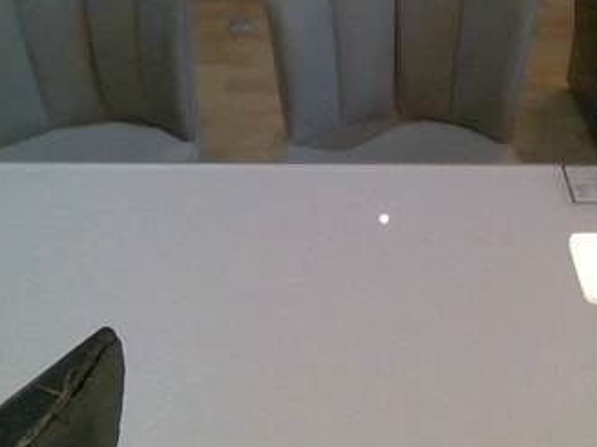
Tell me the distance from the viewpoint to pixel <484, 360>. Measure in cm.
57.9 centimetres
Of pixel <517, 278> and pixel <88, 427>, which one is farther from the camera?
pixel <517, 278>
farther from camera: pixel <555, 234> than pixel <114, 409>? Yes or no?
yes
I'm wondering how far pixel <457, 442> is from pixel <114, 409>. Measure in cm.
45.5 centimetres
